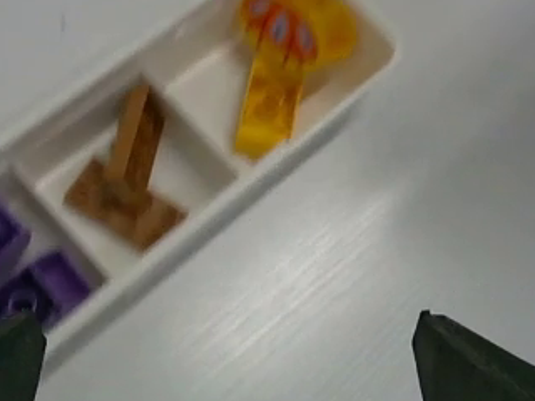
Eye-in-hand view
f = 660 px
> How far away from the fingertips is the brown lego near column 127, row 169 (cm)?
about 21.5 cm
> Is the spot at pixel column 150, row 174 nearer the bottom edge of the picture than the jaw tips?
no
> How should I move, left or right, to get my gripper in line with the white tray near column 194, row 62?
left
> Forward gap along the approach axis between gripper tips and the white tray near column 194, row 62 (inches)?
about 10.4 in
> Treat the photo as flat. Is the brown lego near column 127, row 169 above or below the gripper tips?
above
